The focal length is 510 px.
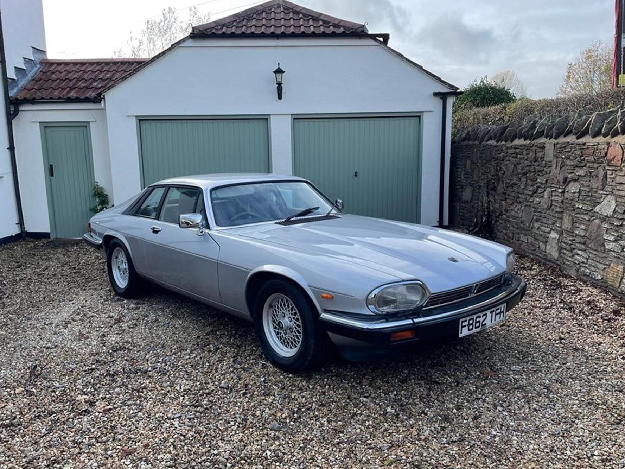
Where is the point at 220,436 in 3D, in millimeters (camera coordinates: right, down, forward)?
(-560, 1224, 3046)

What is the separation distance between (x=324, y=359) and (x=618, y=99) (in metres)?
7.36

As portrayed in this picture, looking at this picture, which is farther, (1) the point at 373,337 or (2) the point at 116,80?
(2) the point at 116,80

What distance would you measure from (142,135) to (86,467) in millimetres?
7427

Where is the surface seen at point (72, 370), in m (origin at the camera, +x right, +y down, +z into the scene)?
(-1.91, 1.08, 3.97)

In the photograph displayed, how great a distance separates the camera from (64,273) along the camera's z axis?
718cm

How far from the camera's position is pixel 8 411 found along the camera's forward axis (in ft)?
11.0

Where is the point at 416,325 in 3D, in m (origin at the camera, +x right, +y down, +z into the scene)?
(0.64, 0.56, 3.15)

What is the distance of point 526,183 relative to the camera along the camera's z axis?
24.2 feet

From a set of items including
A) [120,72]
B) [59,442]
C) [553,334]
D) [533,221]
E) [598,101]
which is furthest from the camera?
[120,72]

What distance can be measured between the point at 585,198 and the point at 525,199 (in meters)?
1.36

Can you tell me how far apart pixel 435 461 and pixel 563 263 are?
456cm

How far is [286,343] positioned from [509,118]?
891cm

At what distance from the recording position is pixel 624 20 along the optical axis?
528 inches

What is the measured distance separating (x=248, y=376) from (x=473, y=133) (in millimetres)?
7135

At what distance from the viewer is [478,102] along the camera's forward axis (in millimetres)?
14068

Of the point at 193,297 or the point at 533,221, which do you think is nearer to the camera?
the point at 193,297

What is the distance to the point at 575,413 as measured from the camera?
10.7 ft

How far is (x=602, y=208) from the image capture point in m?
5.75

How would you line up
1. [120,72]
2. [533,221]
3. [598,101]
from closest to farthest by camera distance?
[533,221] → [598,101] → [120,72]

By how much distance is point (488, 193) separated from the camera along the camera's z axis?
8.56 meters

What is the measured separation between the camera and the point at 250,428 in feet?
10.3
